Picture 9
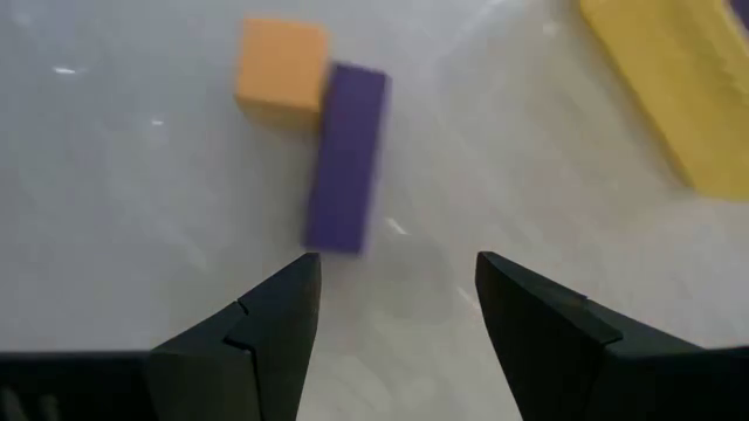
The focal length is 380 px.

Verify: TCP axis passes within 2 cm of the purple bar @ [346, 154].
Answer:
No.
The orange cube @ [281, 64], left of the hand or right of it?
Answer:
Left.
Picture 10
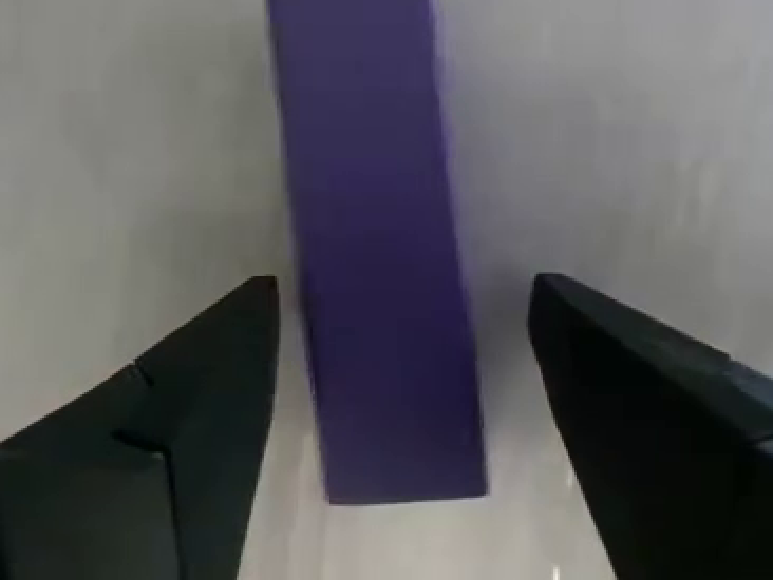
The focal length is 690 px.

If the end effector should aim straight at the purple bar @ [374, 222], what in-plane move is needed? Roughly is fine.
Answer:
Left: 1 cm, then up: 2 cm.
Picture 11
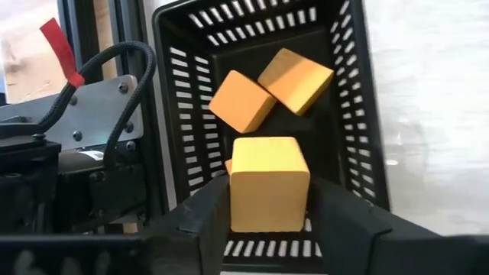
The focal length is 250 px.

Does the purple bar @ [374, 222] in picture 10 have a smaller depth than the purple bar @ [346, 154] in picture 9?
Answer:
Yes.
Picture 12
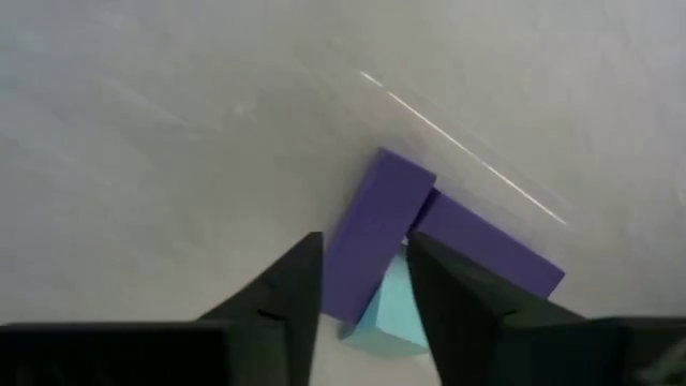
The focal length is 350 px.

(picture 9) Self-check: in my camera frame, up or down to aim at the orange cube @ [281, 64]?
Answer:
Up.
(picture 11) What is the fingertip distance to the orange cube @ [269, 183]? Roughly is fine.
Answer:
About 2 cm.
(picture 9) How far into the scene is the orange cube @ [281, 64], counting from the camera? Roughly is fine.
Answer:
About 13 cm.
